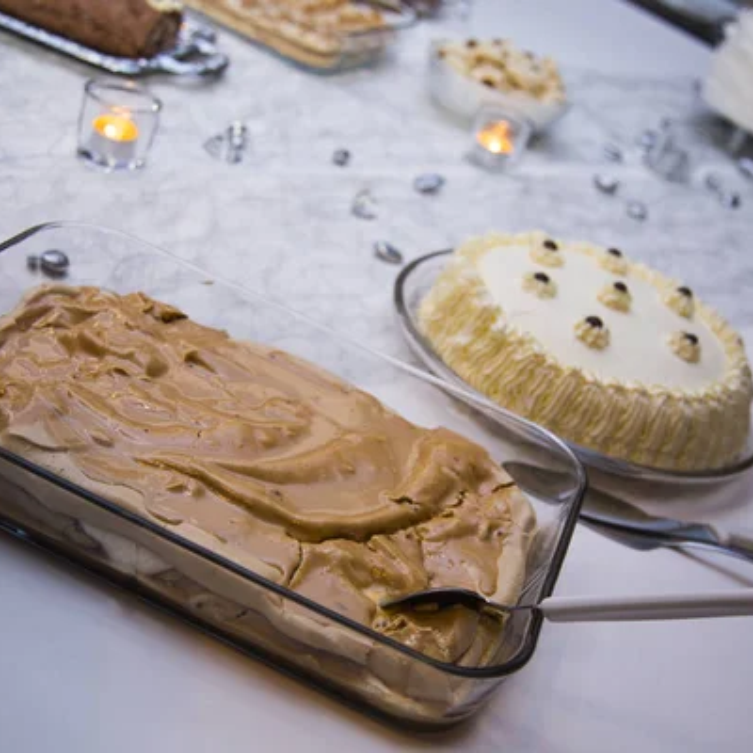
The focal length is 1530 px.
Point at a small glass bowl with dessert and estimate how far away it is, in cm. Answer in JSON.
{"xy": [496, 80], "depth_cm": 140.2}
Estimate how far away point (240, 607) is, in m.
0.730
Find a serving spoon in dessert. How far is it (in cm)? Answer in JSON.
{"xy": [599, 607], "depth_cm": 73.3}
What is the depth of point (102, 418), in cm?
77.3
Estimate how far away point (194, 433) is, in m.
0.787
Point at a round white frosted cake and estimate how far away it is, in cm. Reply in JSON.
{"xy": [592, 349], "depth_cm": 98.3}
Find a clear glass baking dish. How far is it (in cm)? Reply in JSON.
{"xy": [153, 544], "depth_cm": 72.6}
